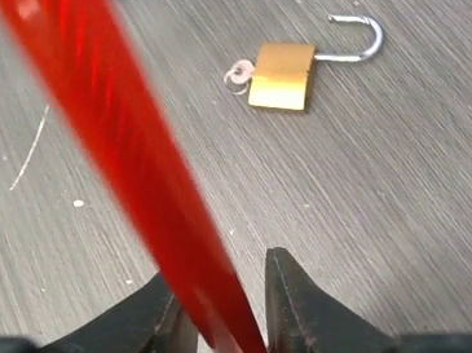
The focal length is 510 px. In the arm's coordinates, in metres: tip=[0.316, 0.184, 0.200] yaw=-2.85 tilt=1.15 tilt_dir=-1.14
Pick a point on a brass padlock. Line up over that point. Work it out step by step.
Brass padlock: at (279, 76)
Going straight down, the gripper lands at: (326, 295)
Gap right in the image ≈ -0.022 m
Gap up in the image ≈ 0.145 m
Image right, in the arm's axes = (cos(yaw), sin(yaw)) = (cos(-2.85), sin(-2.85)) = (-0.958, -0.287)
Image up, in the arm's axes = (-sin(yaw), cos(yaw)) = (0.287, -0.958)
Move = gap right × image right + gap up × image up = -0.022 × (-0.958, -0.287) + 0.145 × (0.287, -0.958) = (0.063, -0.133) m
New position = tip + move = (0.316, 0.184) + (0.063, -0.133) = (0.379, 0.051) m
Length of the move = √(0.063² + (-0.133)²) = 0.147 m
Lined up before moving (within 0.02 m)? 0.147 ≥ 0.02, so no
